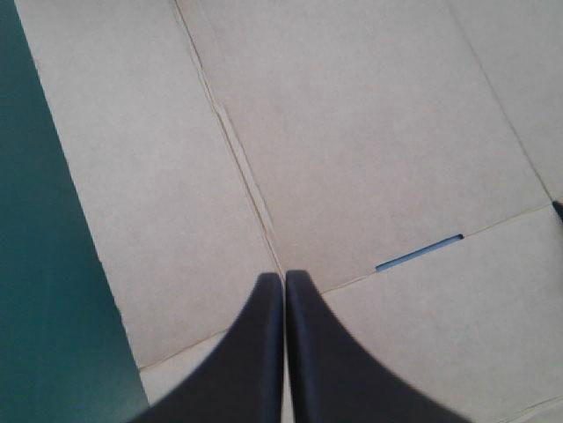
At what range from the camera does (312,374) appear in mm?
70

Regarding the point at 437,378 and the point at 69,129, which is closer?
the point at 437,378

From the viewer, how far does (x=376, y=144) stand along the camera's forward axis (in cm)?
30.5

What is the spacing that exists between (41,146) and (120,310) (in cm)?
14.2

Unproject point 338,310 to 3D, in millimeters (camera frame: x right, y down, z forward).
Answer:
(38, 75, 272)

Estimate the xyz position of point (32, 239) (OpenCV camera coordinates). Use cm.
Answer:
(-17.1, 3.5, 30.8)

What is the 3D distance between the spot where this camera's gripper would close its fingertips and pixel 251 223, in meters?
0.18

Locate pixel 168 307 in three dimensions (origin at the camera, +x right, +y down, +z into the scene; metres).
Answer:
(-0.071, 0.076, 0.283)

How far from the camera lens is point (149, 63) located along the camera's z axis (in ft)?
1.13

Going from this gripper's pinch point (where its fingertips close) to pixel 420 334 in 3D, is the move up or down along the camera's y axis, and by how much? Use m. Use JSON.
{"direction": "down", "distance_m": 0.055}

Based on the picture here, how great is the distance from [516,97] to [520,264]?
0.12 m

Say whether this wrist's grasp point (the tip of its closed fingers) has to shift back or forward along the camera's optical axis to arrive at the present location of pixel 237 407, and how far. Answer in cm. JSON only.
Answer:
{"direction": "back", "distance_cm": 5.9}

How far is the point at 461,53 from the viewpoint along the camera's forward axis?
1.058 ft

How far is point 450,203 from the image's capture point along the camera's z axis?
286 millimetres

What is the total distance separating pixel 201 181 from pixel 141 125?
0.07 metres

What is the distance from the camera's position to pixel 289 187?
0.987 ft

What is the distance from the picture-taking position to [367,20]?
338mm

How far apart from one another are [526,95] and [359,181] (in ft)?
0.43

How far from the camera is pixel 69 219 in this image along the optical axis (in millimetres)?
311

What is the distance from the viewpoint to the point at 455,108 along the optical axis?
1.012 ft

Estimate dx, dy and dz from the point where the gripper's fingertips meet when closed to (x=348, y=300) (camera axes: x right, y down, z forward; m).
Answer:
(0.043, 0.038, 0.153)

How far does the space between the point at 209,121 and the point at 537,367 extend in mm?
261

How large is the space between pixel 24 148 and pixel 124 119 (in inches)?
3.09
